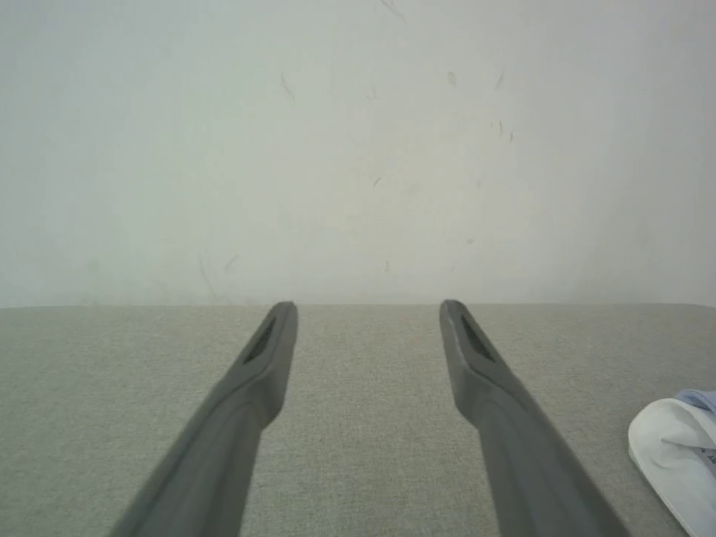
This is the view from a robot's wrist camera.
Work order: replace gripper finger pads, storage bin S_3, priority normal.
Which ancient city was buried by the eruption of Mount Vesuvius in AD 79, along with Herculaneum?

Pompeii was buried by the eruption.

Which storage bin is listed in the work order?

Bin S_3

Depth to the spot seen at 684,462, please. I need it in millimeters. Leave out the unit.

230

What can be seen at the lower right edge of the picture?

It is a white item, apparently fabric, with a bit of light blue, partly cut off by the edge of the photo.

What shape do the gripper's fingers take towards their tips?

They taper to narrow, rounded tips.

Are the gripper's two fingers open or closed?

The gripper is open, with a wide gap between its fingers.

